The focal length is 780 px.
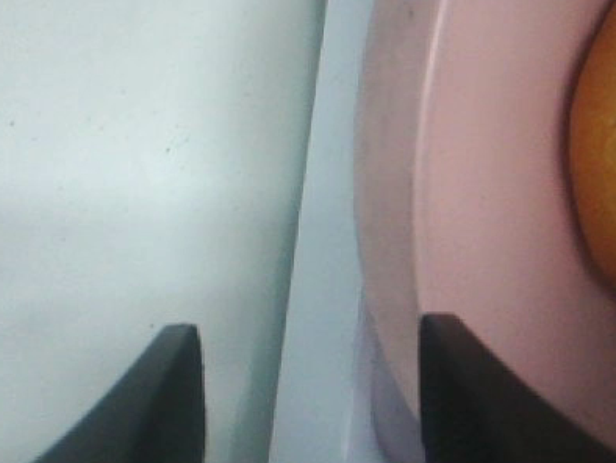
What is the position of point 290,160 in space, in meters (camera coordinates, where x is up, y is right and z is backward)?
(0.019, -0.005, -0.206)

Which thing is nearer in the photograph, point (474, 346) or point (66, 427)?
point (66, 427)

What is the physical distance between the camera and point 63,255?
175mm

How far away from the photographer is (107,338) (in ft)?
0.614

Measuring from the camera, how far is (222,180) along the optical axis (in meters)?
0.195

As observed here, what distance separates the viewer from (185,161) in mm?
188

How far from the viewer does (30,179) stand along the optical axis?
16.6 centimetres

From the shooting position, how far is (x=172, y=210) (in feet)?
0.621

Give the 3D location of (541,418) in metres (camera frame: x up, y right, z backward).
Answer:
(-0.022, 0.027, -0.094)

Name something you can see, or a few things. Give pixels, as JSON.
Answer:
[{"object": "plate", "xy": [507, 58]}]

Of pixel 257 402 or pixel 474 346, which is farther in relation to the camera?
pixel 257 402

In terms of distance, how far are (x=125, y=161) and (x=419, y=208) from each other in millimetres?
76

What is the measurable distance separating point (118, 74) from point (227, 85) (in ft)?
0.095

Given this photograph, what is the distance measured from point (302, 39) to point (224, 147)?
36 mm

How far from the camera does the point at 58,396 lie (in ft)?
0.600

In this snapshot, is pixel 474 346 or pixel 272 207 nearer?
pixel 474 346

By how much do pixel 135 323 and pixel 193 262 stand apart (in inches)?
0.79

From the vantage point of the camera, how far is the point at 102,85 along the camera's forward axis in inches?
6.69
